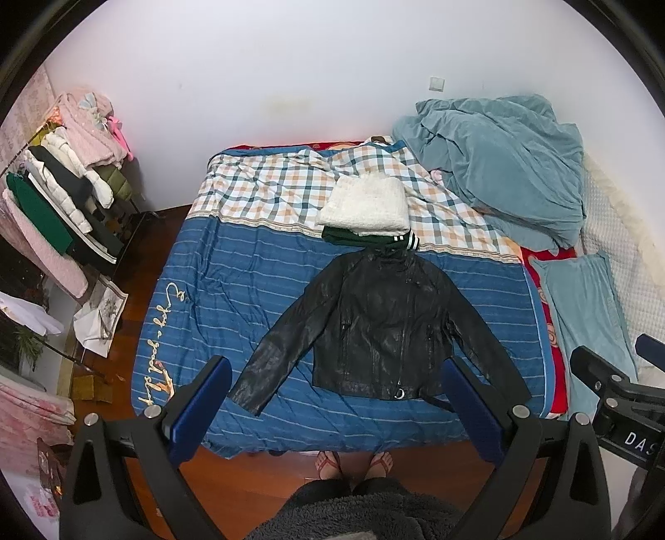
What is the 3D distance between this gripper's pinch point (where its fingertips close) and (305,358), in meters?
0.556

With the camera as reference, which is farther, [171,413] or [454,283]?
[454,283]

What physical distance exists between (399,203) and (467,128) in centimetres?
47.2

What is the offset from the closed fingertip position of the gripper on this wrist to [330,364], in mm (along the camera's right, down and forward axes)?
(-10, 177, 507)

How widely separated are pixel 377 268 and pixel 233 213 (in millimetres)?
621

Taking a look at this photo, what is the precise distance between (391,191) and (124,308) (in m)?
1.689

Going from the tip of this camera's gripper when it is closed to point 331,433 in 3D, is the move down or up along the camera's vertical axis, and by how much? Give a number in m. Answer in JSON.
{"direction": "down", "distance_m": 0.336}

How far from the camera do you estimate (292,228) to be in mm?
910

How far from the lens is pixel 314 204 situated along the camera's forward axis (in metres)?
0.974

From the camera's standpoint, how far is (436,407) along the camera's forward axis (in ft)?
1.825

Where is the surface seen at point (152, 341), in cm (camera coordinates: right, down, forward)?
(-60.3, 19.5, 67.0)

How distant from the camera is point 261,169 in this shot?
1.116 meters

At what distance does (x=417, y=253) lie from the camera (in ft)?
2.727

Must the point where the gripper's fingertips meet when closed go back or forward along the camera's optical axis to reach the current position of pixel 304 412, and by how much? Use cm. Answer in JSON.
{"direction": "forward", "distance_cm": 44.1}

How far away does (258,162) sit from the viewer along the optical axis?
1149 millimetres

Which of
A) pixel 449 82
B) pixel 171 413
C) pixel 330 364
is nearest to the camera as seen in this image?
pixel 171 413

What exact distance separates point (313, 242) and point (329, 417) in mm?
567

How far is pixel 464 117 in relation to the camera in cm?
79.7

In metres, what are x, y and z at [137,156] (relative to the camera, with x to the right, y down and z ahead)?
(-1.334, -0.853, 1.170)

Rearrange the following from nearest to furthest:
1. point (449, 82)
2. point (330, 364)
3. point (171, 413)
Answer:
point (171, 413), point (330, 364), point (449, 82)

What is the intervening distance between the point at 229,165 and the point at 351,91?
72.3 cm

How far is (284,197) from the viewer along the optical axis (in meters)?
1.000

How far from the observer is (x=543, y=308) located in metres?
0.682

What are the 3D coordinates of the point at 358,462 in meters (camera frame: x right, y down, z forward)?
(0.094, 0.728, 0.837)

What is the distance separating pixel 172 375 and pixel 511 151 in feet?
4.638

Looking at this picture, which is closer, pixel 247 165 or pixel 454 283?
pixel 454 283

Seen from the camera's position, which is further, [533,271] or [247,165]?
[247,165]
